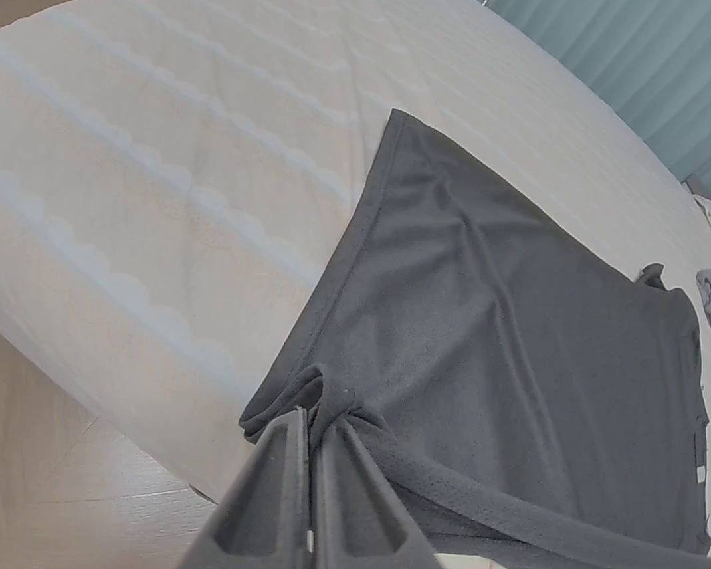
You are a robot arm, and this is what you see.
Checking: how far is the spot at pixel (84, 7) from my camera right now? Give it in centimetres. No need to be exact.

21 centimetres

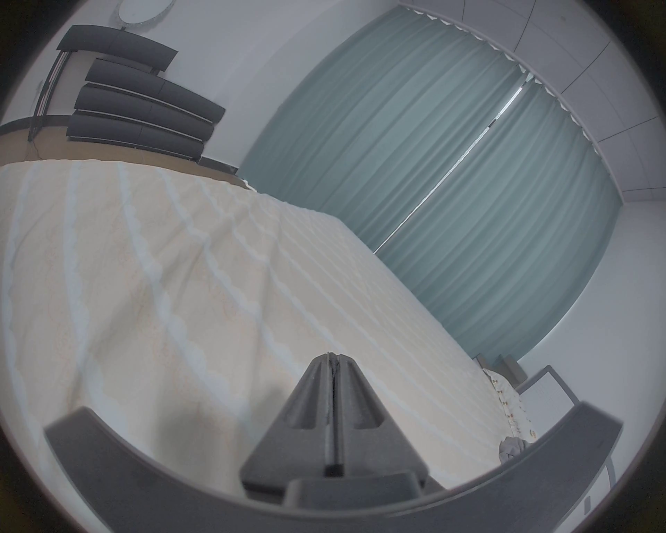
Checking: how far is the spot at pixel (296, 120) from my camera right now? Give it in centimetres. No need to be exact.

137 centimetres

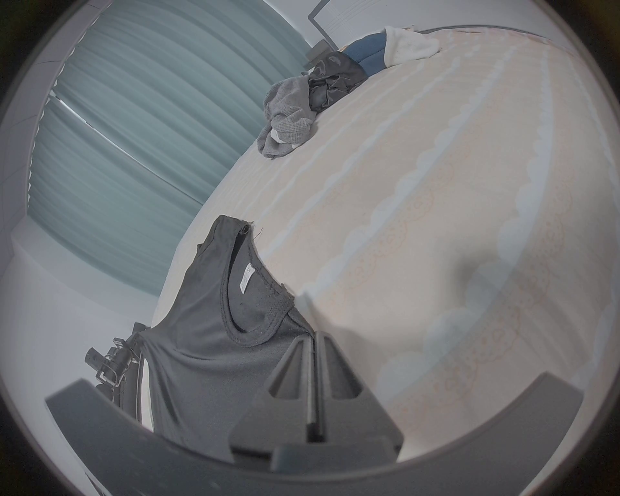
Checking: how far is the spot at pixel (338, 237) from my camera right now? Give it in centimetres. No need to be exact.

13 centimetres

